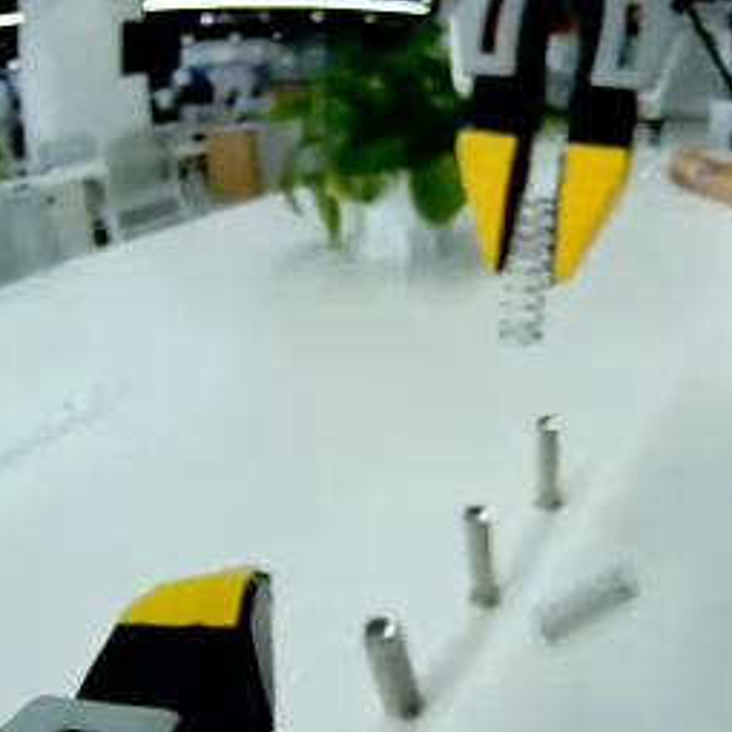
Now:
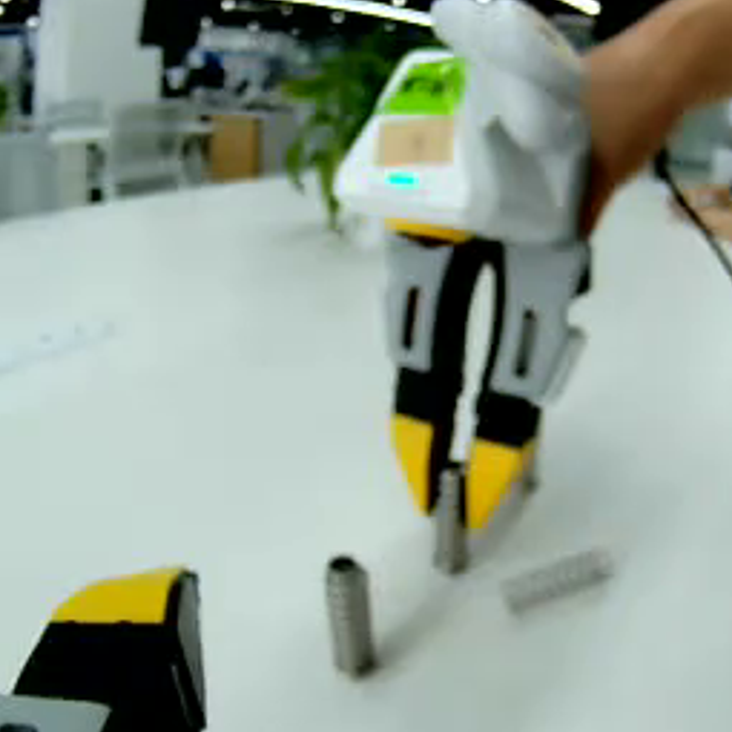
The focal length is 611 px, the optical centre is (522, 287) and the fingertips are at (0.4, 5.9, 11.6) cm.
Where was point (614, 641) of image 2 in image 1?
[641, 662]
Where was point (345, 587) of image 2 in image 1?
[382, 646]
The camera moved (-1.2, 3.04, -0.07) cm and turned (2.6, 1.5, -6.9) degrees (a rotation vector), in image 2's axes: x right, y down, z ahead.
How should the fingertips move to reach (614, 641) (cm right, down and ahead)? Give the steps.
Same point in image 1: (641, 662)
Lens distortion: too large to triangulate
Depth by eye ≈ 22.6 cm
Right of the camera ≈ 3.9 cm
Down from the camera ≈ 15.0 cm
Offset = (right, down, depth) - fingertips = (3.9, 15.0, 22.6) - (0.4, 5.9, 11.6) = (3.5, 9.1, 11.0) cm
Between the fingers? no
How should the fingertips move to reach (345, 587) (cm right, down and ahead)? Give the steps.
Same point in image 1: (382, 646)
Lens distortion: too large to triangulate
Depth by eye ≈ 18.1 cm
Right of the camera ≈ -5.9 cm
Down from the camera ≈ 10.0 cm
Offset = (right, down, depth) - fingertips = (-5.9, 10.0, 18.1) - (0.4, 5.9, 11.6) = (-6.3, 4.1, 6.5) cm
Between the fingers? no
